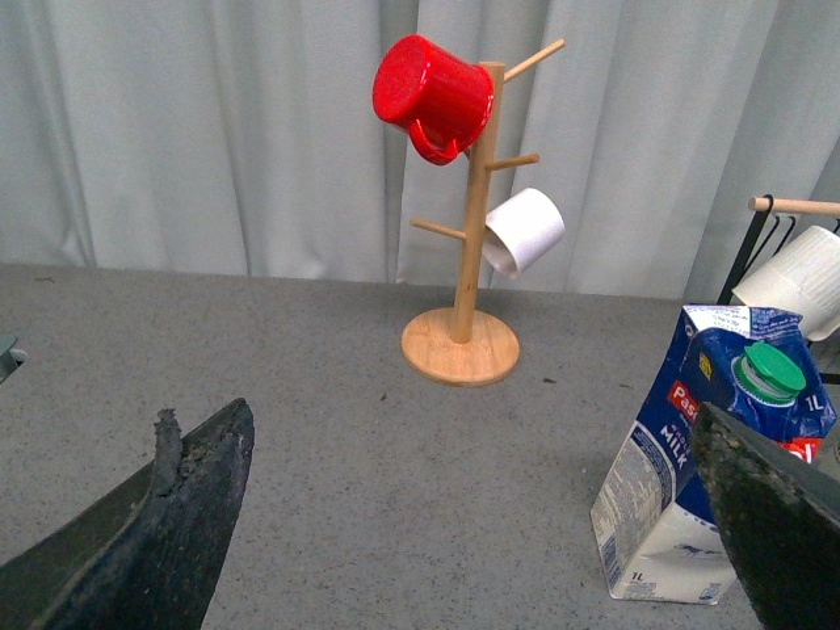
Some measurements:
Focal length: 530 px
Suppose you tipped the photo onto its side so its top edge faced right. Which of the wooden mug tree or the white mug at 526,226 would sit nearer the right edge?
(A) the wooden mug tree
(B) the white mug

B

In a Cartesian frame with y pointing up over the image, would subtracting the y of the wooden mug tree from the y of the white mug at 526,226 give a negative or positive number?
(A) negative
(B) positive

B

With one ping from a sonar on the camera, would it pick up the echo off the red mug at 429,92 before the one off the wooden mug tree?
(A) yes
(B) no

A

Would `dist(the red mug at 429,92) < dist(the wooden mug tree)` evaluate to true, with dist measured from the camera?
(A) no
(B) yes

B

